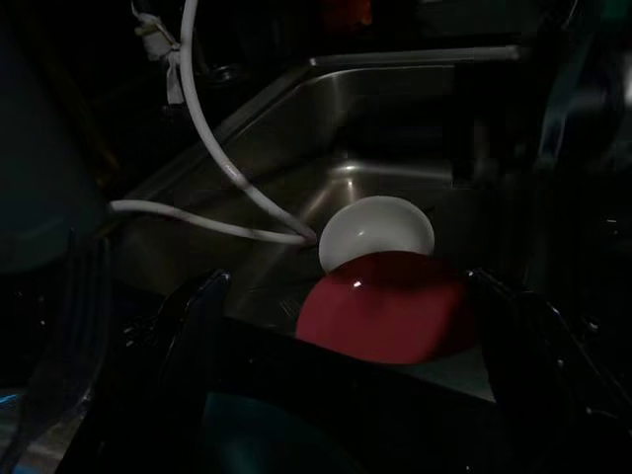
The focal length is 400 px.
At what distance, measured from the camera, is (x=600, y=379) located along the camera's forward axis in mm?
65

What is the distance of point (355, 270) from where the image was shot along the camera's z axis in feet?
1.26

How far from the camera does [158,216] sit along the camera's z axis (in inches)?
14.92

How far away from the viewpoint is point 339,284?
377mm

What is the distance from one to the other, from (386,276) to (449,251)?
0.14 m

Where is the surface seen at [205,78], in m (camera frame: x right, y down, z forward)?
(-0.167, -0.226, 0.591)

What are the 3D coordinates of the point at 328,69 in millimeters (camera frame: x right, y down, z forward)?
(14, -230, 568)

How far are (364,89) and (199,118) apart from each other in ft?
0.89

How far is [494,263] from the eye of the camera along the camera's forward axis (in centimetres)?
43.3

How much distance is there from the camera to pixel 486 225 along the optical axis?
48.3cm

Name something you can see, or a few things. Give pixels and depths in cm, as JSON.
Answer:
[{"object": "white bowl", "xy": [375, 229], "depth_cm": 47.6}]

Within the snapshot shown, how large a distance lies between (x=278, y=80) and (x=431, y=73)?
0.20 meters

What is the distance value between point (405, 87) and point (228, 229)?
320 mm

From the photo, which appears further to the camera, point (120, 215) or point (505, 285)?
point (120, 215)

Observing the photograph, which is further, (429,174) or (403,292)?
(429,174)

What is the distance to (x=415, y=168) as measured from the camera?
0.59 metres

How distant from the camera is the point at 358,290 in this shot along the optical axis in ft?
1.20

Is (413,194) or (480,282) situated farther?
(413,194)
